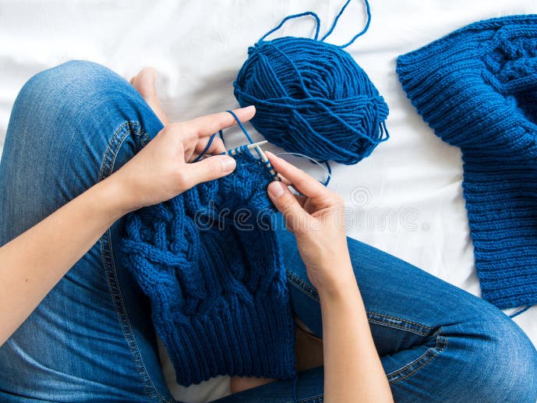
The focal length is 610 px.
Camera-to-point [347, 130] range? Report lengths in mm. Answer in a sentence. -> In this image, the depth of point [347, 130] is roughly 678 millimetres.
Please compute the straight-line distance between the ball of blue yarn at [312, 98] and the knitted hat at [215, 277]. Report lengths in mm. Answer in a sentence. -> distance from the ball of blue yarn at [312, 98] to the knitted hat at [215, 277] is roughly 217 millimetres
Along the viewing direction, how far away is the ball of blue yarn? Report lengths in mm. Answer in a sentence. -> The photo places the ball of blue yarn at a depth of 661 millimetres.
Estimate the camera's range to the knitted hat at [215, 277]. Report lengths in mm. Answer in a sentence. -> In camera coordinates, the knitted hat at [215, 277] has a depth of 646 millimetres.
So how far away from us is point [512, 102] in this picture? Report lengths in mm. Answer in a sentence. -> From the viewpoint of this photo, point [512, 102] is 735 millimetres away.
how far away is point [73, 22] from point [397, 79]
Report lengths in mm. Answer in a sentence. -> The actual distance between point [397, 79] and point [73, 22] is close to 400 millimetres.
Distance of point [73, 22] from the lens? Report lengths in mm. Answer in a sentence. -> The scene depth at point [73, 22] is 740 millimetres.
